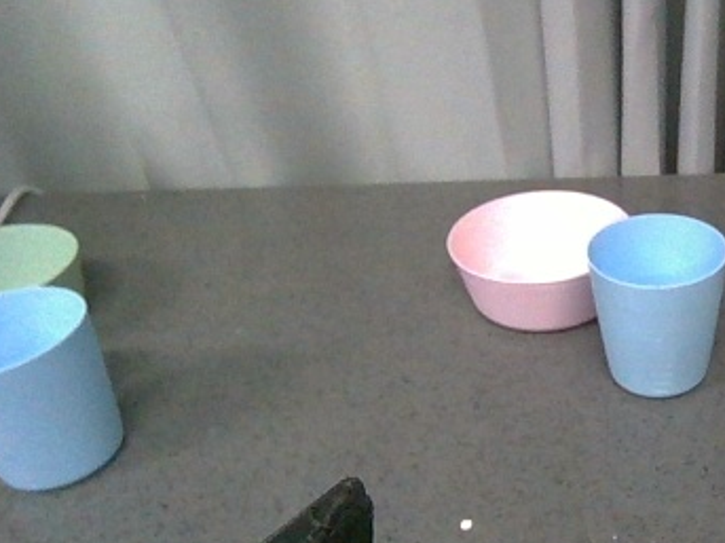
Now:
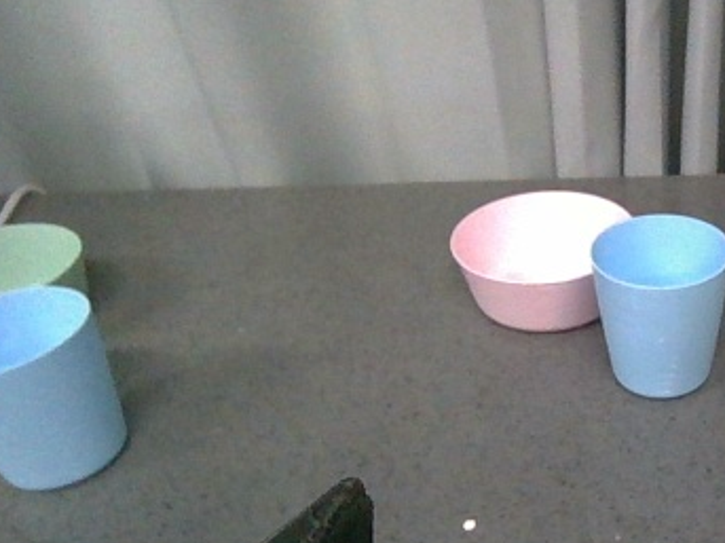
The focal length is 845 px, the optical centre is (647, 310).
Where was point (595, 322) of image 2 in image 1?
[591, 321]
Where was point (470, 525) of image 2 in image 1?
[467, 524]
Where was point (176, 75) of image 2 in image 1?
[173, 75]
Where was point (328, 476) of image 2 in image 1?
[325, 476]
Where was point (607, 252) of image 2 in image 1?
[604, 251]
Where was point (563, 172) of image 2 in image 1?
[560, 171]
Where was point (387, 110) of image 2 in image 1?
[384, 110]
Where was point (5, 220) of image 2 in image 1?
[2, 221]
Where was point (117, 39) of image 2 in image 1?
[113, 39]
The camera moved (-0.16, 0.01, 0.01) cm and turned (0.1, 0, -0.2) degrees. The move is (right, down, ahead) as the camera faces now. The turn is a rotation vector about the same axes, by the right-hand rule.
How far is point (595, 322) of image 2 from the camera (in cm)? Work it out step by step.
Same point in image 1: (591, 321)
Lens distortion: small
With the camera's turn undone = (591, 321) rotated by (-0.1, 0, 0.2) degrees = (591, 322)
Shift in x = 591 - 595 = -4 px, too small to triangulate
Estimated depth: about 53.8 cm
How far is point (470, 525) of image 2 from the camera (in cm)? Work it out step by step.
Same point in image 1: (467, 524)
Lens distortion: small
With the camera's turn undone = (467, 524) rotated by (-0.1, 0, 0.2) degrees = (466, 525)
Shift in x = 466 - 470 = -4 px, too small to triangulate
Estimated depth: about 39.7 cm
